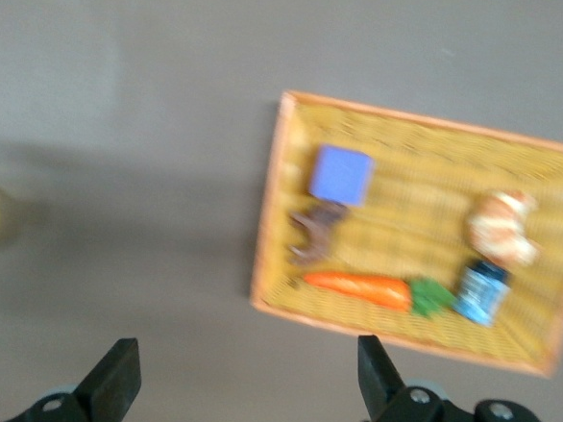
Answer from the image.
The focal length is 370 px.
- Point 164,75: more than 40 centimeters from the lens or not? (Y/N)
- Y
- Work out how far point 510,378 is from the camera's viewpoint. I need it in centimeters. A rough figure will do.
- Somewhere near 54 centimeters.
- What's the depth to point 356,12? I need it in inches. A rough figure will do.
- Close to 19 inches.
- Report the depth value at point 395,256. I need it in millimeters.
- Point 395,256 sits about 522 millimeters away.
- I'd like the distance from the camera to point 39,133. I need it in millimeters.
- I'd estimate 529 millimeters.
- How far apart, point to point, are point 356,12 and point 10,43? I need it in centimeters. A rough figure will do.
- About 48 centimeters, straight-line.
